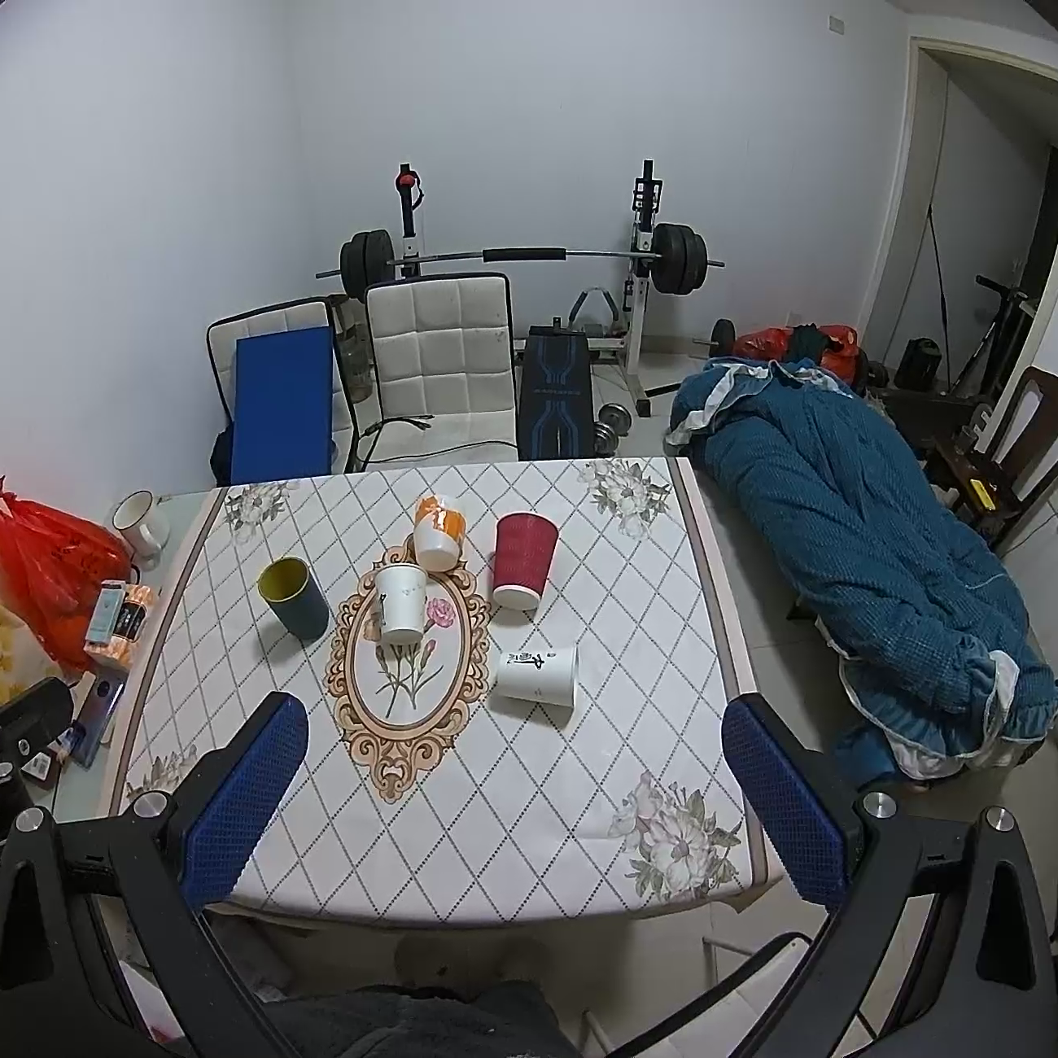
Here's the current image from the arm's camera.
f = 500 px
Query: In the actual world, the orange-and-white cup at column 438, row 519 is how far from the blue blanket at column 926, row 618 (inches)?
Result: around 45.5 inches
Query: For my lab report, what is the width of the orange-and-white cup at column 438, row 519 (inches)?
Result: around 2.8 inches
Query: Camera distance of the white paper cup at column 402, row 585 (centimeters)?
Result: around 63.4 centimeters
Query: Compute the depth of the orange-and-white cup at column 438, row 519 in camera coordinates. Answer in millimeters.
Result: around 694 millimeters
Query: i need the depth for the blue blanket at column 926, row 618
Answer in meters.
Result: around 0.915 meters
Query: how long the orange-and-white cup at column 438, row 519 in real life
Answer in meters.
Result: around 0.111 meters
